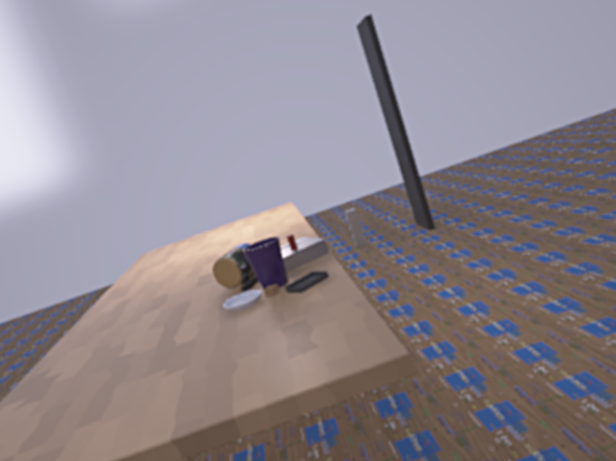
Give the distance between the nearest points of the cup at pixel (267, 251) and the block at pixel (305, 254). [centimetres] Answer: approximately 4.4 centimetres
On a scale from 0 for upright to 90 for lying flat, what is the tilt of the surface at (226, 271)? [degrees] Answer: approximately 0 deg
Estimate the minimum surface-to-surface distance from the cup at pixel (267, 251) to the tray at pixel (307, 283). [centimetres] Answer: approximately 3.8 centimetres
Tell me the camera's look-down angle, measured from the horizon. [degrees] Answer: approximately 10 deg
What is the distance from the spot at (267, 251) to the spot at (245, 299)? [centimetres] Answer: approximately 10.6 centimetres
